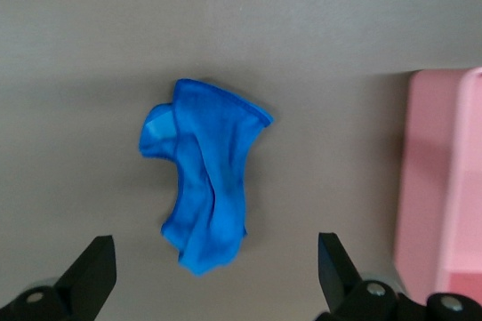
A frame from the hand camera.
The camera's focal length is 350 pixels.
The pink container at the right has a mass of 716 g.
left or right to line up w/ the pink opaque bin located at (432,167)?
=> Going by the photo, right.
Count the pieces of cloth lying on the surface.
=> One piece
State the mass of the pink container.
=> The pink container has a mass of 716 g.
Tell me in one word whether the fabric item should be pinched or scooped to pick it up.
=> Pinch
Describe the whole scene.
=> A crumpled blue cloth lies on a plain grey surface. Part of a pink container is visible at the right edge, and two black gripper fingers reach in from the bottom.
